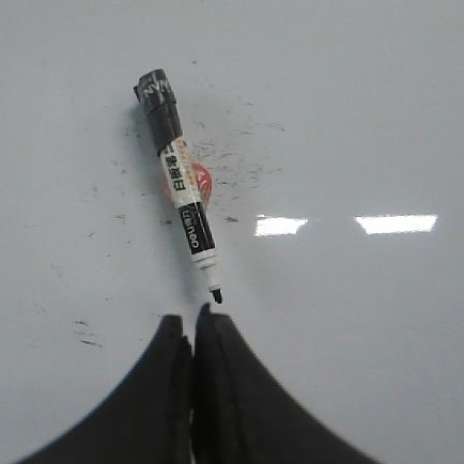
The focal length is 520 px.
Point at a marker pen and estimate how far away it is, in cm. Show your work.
Position in the image: (153, 93)
Endpoints: (147, 74), (220, 283)
Size in the image = sqrt((220 - 147)^2 + (283 - 74)^2) = 221 px
Physical size ≈ 12.7 cm
Distance = focal length * physical size / size in the image = 520 * 12.7 / 221 = 29.9 cm
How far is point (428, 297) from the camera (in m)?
0.316
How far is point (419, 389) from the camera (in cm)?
31.4
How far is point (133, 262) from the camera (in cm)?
32.3
